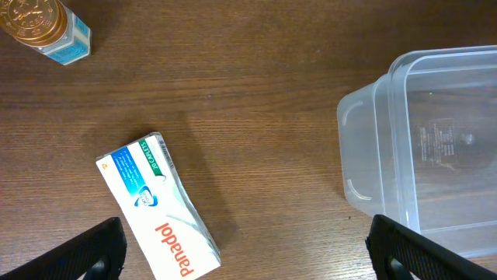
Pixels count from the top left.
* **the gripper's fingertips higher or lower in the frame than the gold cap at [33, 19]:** lower
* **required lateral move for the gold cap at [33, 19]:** left
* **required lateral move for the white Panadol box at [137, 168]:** left
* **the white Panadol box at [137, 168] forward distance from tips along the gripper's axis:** 4 inches
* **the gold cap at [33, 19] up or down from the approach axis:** up
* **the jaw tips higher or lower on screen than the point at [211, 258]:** higher
